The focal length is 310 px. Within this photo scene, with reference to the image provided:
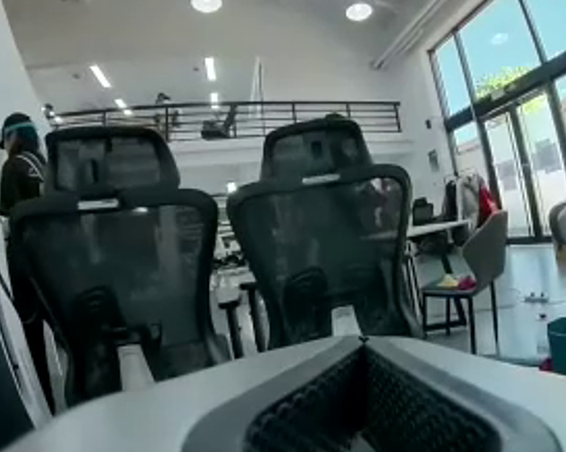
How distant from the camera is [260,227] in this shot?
85.5cm

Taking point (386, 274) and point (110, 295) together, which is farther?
point (386, 274)

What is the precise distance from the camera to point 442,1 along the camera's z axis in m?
4.221

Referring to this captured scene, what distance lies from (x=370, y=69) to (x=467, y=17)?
2451 mm

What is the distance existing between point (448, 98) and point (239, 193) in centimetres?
628.9

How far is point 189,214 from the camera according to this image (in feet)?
2.521

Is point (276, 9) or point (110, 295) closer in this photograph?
point (110, 295)

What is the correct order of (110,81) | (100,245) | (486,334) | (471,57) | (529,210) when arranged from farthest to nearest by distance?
(110,81), (471,57), (529,210), (486,334), (100,245)

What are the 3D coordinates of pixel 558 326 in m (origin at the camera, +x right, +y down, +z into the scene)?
(1.094, 0.468, 0.956)

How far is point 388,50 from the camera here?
229.39 inches

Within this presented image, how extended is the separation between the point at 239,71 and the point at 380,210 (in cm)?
601.6

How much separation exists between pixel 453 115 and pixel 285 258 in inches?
237.38

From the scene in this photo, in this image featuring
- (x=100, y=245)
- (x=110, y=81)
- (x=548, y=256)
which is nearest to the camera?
(x=100, y=245)

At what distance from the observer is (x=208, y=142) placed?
5801 mm

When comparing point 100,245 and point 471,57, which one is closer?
point 100,245

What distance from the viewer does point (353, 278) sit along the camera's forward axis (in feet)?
2.925

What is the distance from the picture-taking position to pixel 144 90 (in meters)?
5.672

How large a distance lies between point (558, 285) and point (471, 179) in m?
3.281

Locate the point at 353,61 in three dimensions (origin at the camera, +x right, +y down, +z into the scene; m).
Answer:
(1.424, -3.643, 6.175)

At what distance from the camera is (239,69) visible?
5877mm

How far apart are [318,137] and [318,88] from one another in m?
6.009

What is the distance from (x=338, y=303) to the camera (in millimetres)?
822

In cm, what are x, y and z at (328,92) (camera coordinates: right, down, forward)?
(87.6, -282.4, 618.4)
